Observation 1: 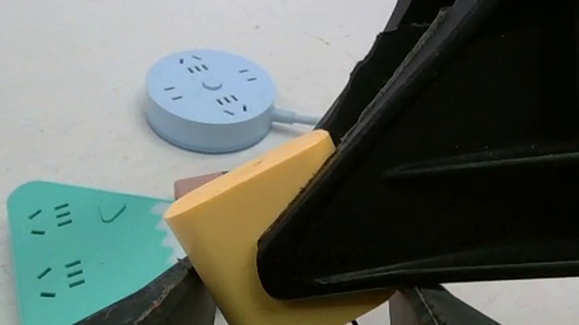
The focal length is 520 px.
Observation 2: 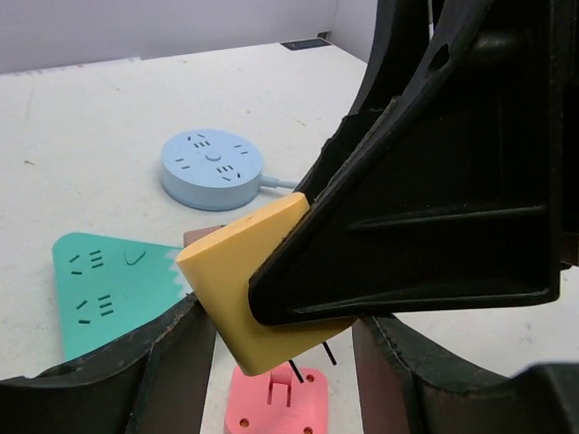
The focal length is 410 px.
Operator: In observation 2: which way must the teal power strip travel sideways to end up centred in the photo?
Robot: right
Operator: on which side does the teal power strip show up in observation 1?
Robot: left
